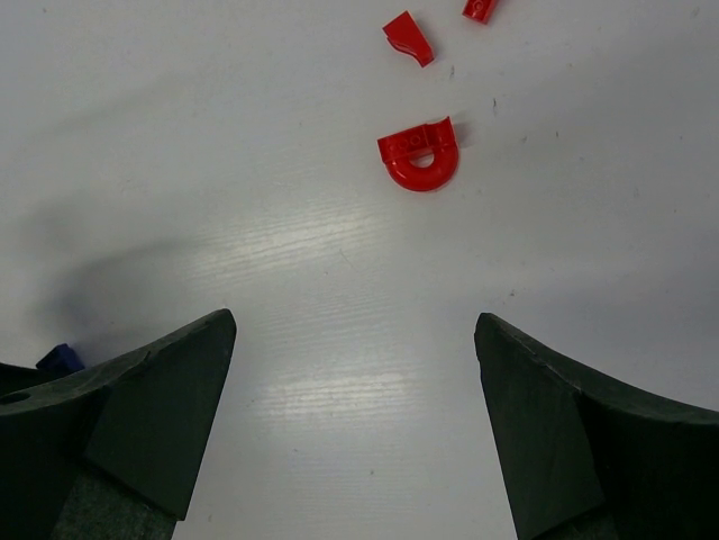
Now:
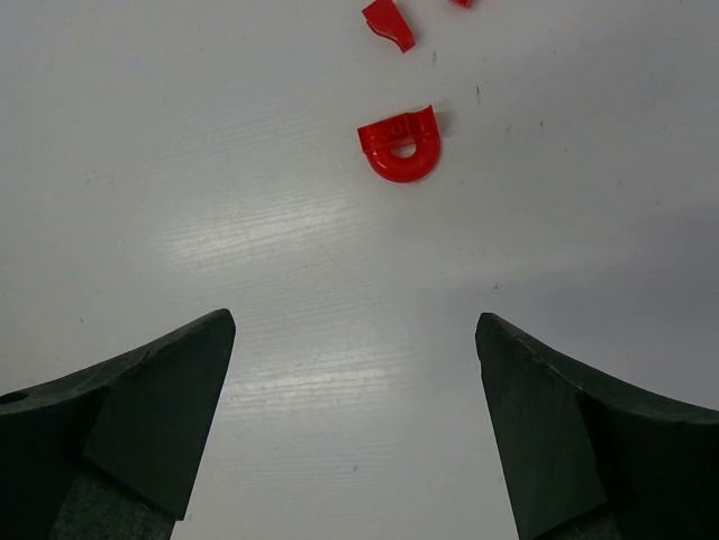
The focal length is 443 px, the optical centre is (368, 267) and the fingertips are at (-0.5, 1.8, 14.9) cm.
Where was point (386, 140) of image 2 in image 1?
[405, 150]
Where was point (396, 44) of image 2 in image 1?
[415, 59]
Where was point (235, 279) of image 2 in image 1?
[258, 284]
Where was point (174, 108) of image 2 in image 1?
[204, 121]
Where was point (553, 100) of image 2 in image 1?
[569, 111]
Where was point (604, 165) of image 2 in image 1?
[621, 175]
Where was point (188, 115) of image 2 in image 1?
[216, 127]
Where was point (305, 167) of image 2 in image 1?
[327, 176]
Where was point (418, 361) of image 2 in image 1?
[434, 366]
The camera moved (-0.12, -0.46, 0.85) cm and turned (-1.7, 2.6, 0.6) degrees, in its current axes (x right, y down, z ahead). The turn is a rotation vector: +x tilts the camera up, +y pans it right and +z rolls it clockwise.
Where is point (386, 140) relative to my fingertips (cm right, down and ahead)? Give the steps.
Match in image 1: (405, 150)
Lens distortion: small
Without the rotation = (405, 150) rotated by (1.7, -2.6, -0.6) degrees = (384, 136)
Disparity in y = 136 - 140 = -4 px, too small to triangulate
Depth by eye: about 27.6 cm
Right of the camera = (x - centre x) * depth / focal length = (386 - 368) * 27.6 / 443 = 1.1 cm
Down from the camera = (y - centre y) * depth / focal length = (140 - 267) * 27.6 / 443 = -7.9 cm
Offset = (right, down, depth) - fingertips = (1.1, -7.9, 27.6) - (-0.5, 1.8, 14.9) = (1.6, -9.7, 12.7) cm
If I closed now, would that point be between the fingertips? no
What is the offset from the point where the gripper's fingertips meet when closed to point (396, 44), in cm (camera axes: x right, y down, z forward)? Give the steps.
Match in image 1: (415, 59)
Lens distortion: small
Without the rotation = (415, 59) rotated by (1.7, -2.6, -0.6) degrees = (393, 43)
Disparity in x = 393 - 396 = -3 px, too small to triangulate
Depth by eye: about 28.4 cm
Right of the camera = (x - centre x) * depth / focal length = (396 - 368) * 28.4 / 443 = 1.8 cm
Down from the camera = (y - centre y) * depth / focal length = (44 - 267) * 28.4 / 443 = -14.3 cm
Offset = (right, down, depth) - fingertips = (1.8, -14.3, 28.4) - (-0.5, 1.8, 14.9) = (2.3, -16.1, 13.5) cm
If I closed now, would that point be between the fingertips? no
